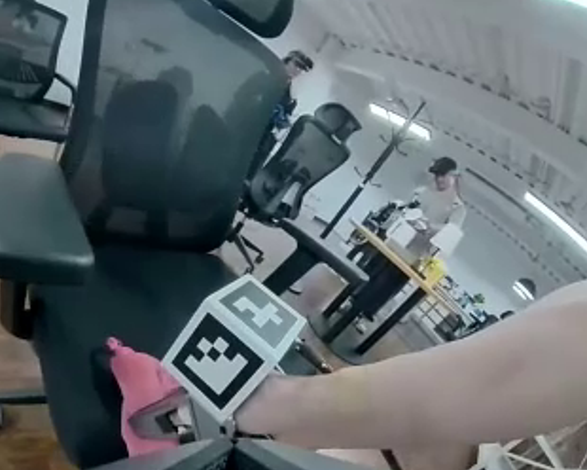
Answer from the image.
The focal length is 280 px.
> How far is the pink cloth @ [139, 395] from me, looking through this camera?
Somewhere near 0.23 metres.
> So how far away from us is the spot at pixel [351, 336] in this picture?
It's about 2.17 metres away.
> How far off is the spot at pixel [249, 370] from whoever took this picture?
Depth: 0.17 metres.
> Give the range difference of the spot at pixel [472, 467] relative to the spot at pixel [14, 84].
The spot at pixel [472, 467] is farther by 0.60 metres.
